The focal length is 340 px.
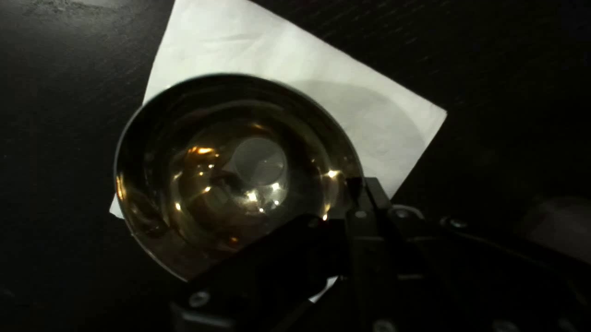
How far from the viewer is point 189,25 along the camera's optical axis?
0.626 feet

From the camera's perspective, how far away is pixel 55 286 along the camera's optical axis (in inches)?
10.75

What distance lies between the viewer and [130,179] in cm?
17.5

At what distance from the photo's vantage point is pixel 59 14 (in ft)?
0.637

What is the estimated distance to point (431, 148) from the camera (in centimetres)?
20.9

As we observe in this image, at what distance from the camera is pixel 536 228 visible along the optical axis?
0.211 m

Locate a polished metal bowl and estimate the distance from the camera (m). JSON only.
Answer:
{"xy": [202, 180], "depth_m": 0.201}

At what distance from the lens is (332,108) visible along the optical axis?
20.2 centimetres

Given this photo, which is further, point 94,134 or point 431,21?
point 94,134

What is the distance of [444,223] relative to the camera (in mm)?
122

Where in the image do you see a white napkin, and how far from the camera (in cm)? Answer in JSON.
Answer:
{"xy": [221, 41], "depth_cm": 19.3}

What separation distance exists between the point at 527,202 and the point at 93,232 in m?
0.302

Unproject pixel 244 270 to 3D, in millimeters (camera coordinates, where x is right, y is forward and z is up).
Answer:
(-15, 96, -29)

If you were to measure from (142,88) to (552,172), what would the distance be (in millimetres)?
258

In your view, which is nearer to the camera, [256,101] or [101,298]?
[256,101]

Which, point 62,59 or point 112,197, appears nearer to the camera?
point 62,59

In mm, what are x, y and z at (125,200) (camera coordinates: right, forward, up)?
(-87, 172, -17)

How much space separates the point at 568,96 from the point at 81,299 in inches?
14.67

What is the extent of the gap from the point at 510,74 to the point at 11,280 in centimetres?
38.8
